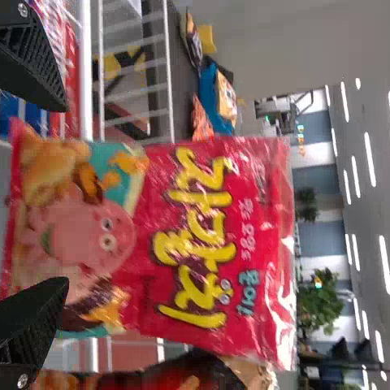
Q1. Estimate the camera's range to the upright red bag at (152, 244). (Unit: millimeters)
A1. 213 millimeters

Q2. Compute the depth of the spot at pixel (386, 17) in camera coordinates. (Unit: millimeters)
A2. 1420 millimeters

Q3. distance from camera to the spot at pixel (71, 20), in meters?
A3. 0.326 meters

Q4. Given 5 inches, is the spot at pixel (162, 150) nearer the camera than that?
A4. No

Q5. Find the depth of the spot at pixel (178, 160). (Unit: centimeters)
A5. 23.4 centimeters

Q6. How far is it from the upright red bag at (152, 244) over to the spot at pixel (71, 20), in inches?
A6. 10.2 inches

